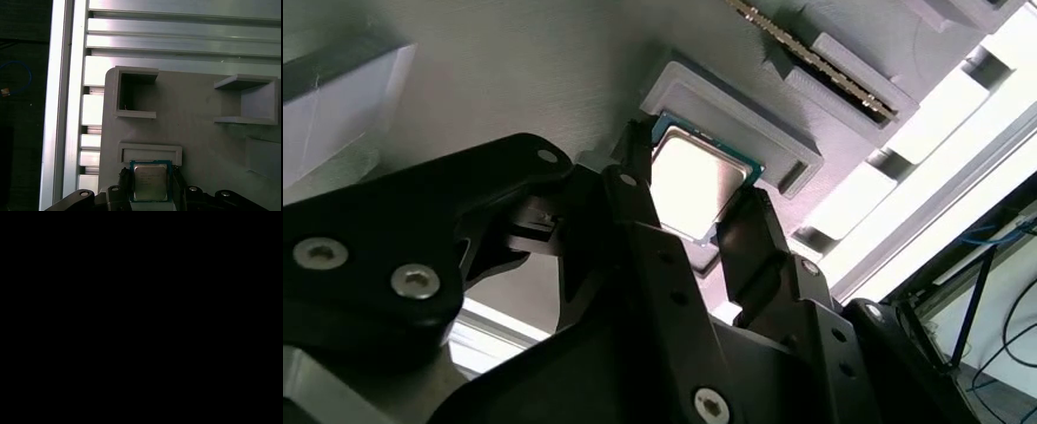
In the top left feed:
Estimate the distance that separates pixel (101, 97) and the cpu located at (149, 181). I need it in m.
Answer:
0.092m
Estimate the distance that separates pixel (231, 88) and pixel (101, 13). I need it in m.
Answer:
0.155m
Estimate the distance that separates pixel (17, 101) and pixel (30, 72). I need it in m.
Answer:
0.194m
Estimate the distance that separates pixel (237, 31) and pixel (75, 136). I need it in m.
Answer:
0.203m
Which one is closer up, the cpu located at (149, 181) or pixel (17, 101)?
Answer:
the cpu located at (149, 181)
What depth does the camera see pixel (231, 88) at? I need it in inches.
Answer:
6.5in
